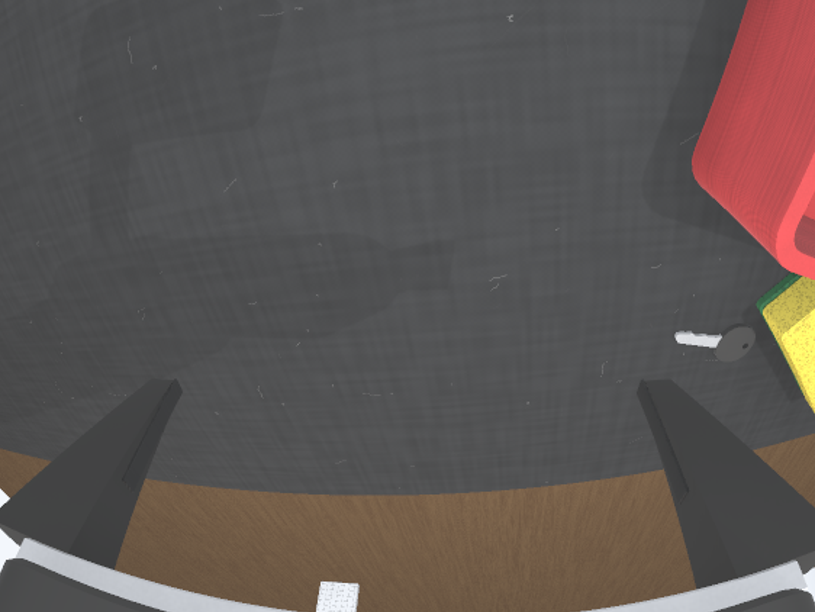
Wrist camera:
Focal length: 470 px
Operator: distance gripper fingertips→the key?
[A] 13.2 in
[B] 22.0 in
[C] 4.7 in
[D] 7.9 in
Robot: D
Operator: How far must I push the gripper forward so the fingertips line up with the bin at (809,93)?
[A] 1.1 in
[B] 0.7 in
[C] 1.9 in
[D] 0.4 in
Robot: C
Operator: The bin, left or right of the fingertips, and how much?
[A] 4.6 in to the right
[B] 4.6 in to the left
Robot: A
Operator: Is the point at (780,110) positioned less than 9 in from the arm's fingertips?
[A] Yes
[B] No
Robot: A
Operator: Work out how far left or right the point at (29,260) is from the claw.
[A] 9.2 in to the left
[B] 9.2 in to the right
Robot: A
